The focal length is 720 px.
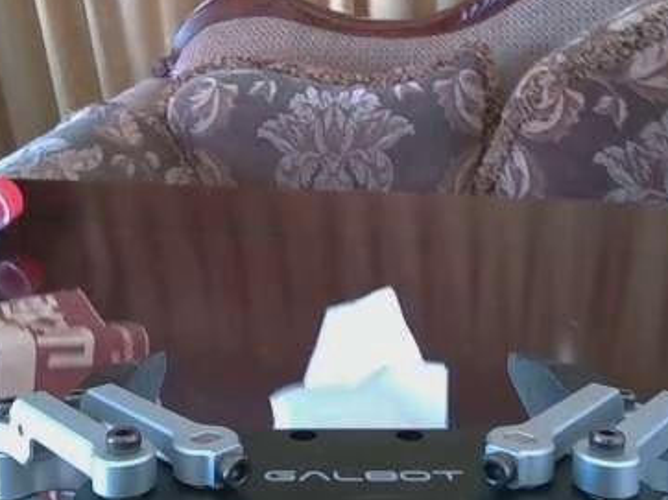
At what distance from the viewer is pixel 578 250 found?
43.3 centimetres

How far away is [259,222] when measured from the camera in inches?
19.85

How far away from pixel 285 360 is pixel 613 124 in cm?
110.7

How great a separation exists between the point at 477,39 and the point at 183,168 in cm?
69.4

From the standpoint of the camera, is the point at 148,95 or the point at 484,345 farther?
the point at 148,95

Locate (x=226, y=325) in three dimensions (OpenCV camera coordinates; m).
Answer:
(-0.058, 0.040, 0.390)

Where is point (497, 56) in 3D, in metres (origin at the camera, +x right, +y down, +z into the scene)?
(0.336, -0.401, 1.479)

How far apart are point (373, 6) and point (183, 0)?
0.648 m

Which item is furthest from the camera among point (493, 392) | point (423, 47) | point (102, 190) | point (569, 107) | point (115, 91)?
point (115, 91)

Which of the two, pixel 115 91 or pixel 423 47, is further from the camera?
pixel 115 91

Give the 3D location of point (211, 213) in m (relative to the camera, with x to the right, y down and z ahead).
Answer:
(-0.090, -0.028, 0.524)

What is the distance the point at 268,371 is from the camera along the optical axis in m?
0.350

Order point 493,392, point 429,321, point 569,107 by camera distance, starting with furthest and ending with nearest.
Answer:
point 569,107, point 429,321, point 493,392

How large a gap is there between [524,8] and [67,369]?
4.731ft

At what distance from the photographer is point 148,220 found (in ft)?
1.708

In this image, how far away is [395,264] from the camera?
0.434m

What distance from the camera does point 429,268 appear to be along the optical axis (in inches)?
16.90

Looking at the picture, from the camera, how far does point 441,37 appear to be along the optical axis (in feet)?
5.137

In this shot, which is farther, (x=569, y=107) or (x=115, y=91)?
(x=115, y=91)

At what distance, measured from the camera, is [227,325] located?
39.0 centimetres

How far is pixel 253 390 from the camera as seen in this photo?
1.106 feet

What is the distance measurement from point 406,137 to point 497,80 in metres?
0.217

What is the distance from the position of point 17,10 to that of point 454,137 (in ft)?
5.934
